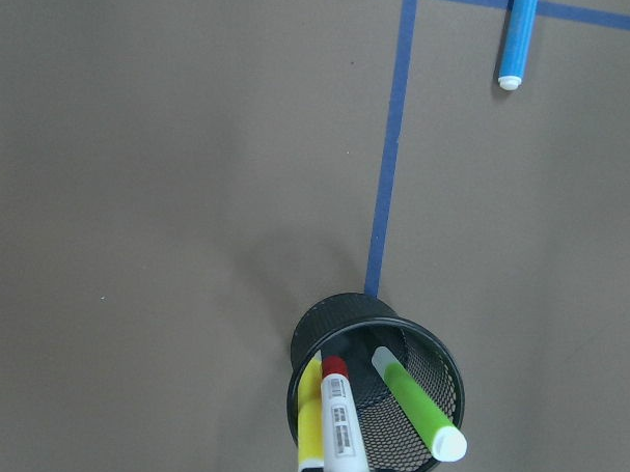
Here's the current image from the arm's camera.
Pixel (x=209, y=169) is at a depth of 12.8 inches.
The depth of pixel (x=294, y=382) is 9.4 inches.
The distance between the camera and pixel (x=14, y=224) comes out to 12.5 inches.
The image puts pixel (x=58, y=350) at a depth of 12.7 inches.
Relative to the camera, pixel (x=421, y=95) sits at a depth of 13.1 inches.
From the lens, pixel (x=103, y=349) is about 12.8 inches away.
The estimated depth of pixel (x=353, y=59) from the camera is 12.9 inches.
